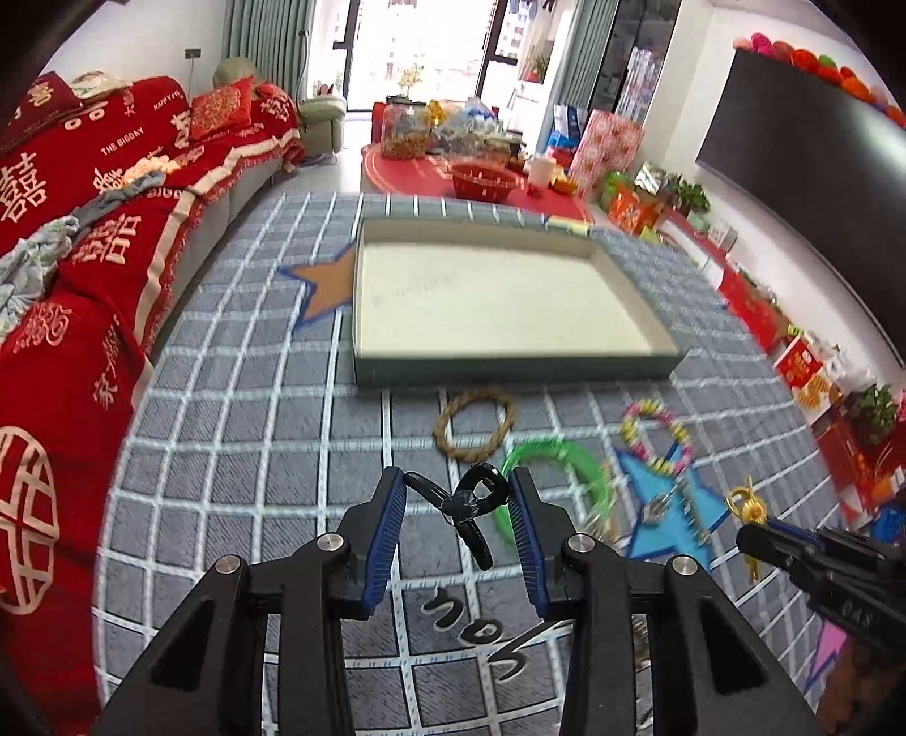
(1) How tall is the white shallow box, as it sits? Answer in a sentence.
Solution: It's 1.4 inches tall.
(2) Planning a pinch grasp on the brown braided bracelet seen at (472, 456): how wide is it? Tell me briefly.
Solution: Something like 1.7 inches.
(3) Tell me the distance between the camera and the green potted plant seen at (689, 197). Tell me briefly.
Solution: 68.9 inches from the camera.
